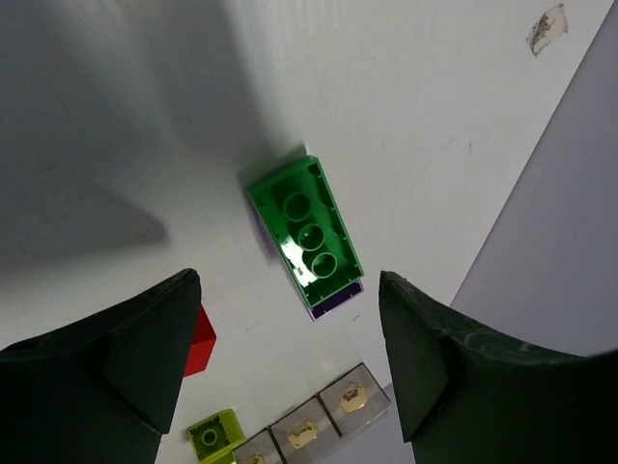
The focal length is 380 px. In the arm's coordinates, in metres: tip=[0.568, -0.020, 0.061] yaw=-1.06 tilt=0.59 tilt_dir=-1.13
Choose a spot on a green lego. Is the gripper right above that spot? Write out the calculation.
Green lego: at (293, 200)
Where the gripper would land: (240, 212)
Offset right in the image ≈ 0.018 m
Offset up in the image ≈ 0.011 m
Image right, in the arm's axes = (cos(yaw), sin(yaw)) = (cos(-1.06), sin(-1.06)) = (0.489, -0.872)
Image up, in the arm's axes = (-sin(yaw), cos(yaw)) = (0.872, 0.489)
Move = offset right × image right + offset up × image up = 0.018 × (0.489, -0.872) + 0.011 × (0.872, 0.489) = (0.018, -0.010) m
Target = tip + move = (0.568, -0.020) + (0.018, -0.010) = (0.586, -0.030) m
Length of the move = √(0.018² + (-0.010)²) = 0.021 m
Lined up (within 0.02 m)? 0.021 ≥ 0.02, so no
